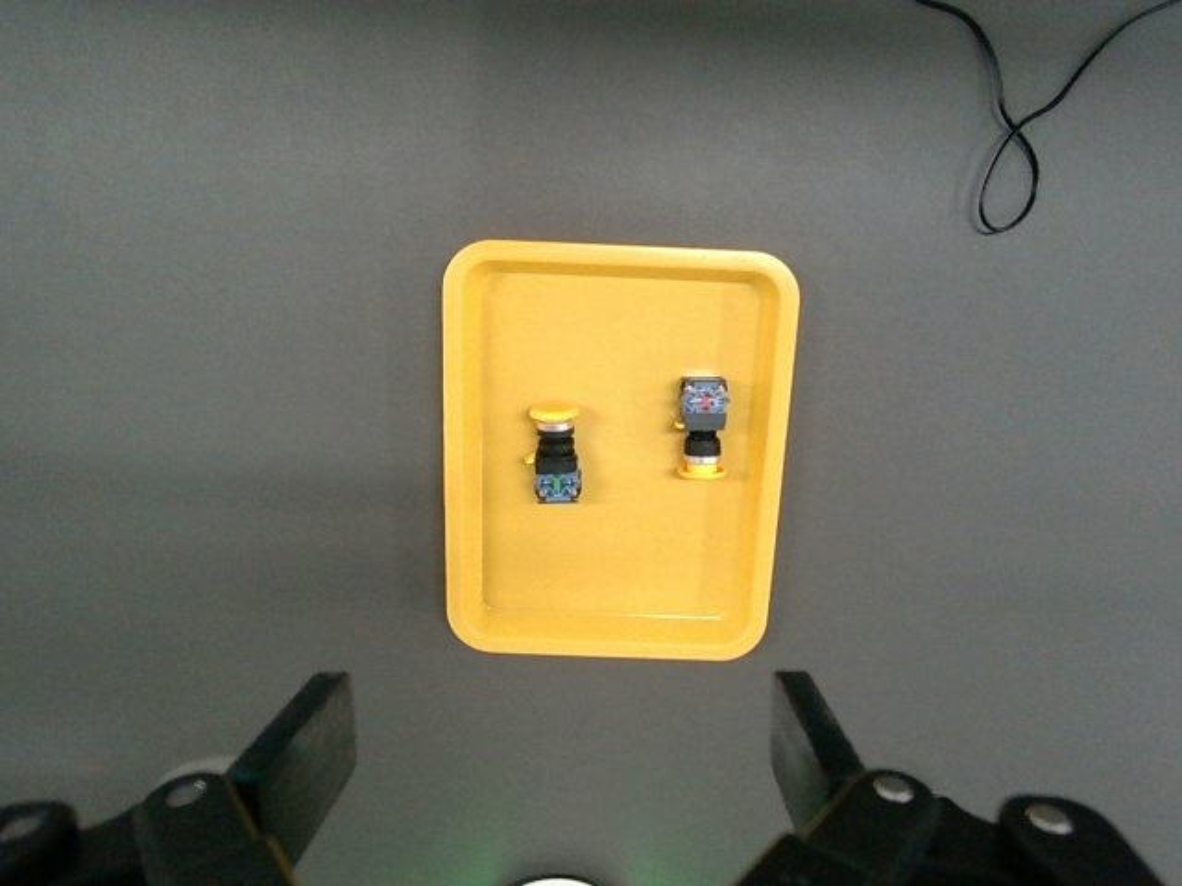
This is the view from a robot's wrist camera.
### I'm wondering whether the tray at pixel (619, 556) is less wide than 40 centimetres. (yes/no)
Yes.

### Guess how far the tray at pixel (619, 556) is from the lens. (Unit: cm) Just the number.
60.9

